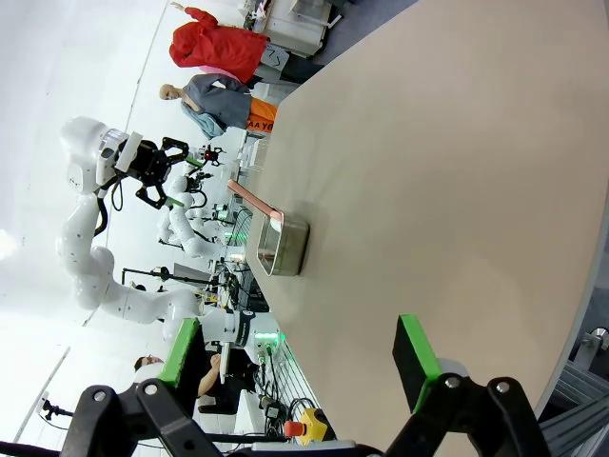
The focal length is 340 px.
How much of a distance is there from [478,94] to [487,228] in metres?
0.13

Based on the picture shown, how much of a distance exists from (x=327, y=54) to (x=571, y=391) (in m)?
3.76

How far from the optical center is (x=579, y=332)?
0.76m

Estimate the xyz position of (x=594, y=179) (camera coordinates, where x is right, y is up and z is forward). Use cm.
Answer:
(18.4, 3.6, 16.3)

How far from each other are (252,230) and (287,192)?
40.1 centimetres

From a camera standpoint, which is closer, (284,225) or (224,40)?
(284,225)

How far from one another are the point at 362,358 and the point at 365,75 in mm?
437

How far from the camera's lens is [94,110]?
3.66 m

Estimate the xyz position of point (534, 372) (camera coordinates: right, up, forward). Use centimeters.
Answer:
(15.2, -9.1, 18.2)

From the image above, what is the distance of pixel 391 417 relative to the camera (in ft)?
1.02

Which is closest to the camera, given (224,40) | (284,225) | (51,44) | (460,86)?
(460,86)

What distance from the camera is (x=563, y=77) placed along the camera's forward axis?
0.608 ft

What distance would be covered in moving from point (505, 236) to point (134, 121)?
456.5 cm

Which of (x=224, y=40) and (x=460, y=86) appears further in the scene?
(x=224, y=40)

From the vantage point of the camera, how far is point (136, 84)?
3.76 meters

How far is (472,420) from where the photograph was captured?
98 millimetres

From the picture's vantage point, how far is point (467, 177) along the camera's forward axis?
0.28 metres

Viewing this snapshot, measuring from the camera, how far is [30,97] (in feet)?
10.71

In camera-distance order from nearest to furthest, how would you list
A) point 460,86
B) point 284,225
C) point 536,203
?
point 536,203 → point 460,86 → point 284,225

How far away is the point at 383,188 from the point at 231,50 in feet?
9.03

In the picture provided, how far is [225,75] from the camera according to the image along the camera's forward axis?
279.4 centimetres

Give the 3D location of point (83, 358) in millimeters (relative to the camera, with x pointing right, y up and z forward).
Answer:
(-2617, -1445, 3296)

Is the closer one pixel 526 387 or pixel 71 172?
pixel 526 387
